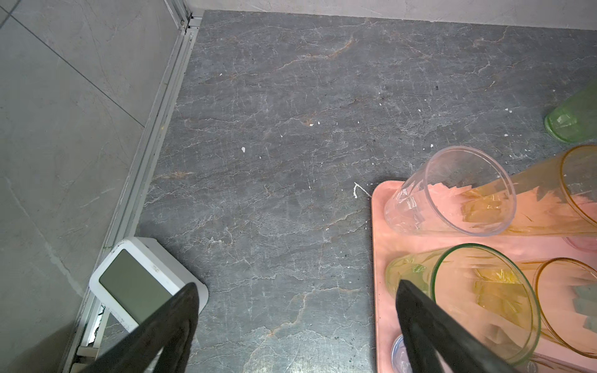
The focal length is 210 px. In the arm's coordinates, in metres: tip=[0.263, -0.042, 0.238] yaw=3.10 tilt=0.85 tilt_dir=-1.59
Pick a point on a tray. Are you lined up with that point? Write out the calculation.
Tray: pixel (392, 245)
Going straight down, the gripper lands at: (299, 276)
Error right in the picture ≈ 0.140 m
Error up in the picture ≈ 0.039 m
Picture right, in the arm's axes = (cos(yaw), sin(yaw)) = (cos(3.10), sin(3.10)) = (-0.999, 0.042)
Picture up, in the arm's axes = (-sin(yaw), cos(yaw)) = (-0.042, -0.999)
Move = error right × picture right + error up × picture up = 0.140 × (-0.999, 0.042) + 0.039 × (-0.042, -0.999) = (-0.141, -0.033) m
New position = tip + move = (0.263, -0.042) + (-0.141, -0.033) = (0.122, -0.075) m
Length of the move = √((-0.141)² + (-0.033)²) = 0.145 m
Lined up (within 0.02 m)? 0.145 ≥ 0.02, so no
